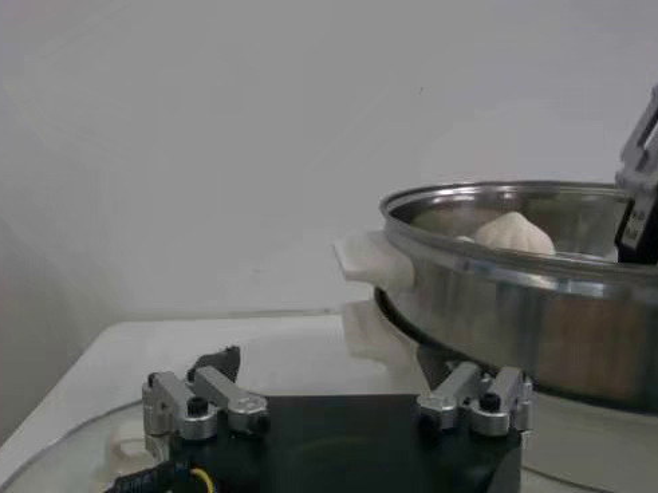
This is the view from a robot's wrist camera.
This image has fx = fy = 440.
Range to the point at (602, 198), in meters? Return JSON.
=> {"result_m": 0.427}
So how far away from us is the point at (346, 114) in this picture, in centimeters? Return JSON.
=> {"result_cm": 60.4}
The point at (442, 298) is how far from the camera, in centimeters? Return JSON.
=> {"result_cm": 26.2}
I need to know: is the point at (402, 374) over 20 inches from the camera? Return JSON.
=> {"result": false}
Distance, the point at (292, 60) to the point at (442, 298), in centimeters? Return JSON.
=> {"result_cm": 43.5}
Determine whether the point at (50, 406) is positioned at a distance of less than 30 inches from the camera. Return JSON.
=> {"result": true}
